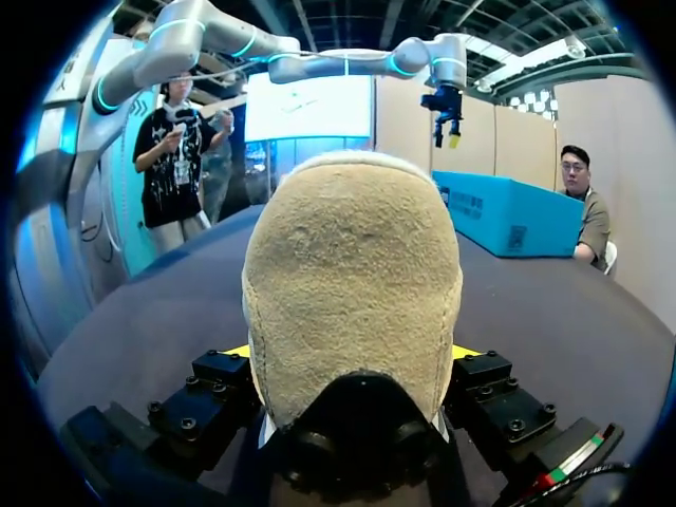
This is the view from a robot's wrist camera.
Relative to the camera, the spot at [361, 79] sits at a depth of 1.408 m.
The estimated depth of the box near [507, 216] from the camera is 0.311 m.
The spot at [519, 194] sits 0.293 m from the camera.
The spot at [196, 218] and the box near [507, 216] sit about 1.361 m from each other.
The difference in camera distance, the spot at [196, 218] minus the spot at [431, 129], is -0.831 m.
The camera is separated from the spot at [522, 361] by 0.130 m.
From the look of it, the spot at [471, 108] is 1.745 m from the camera.
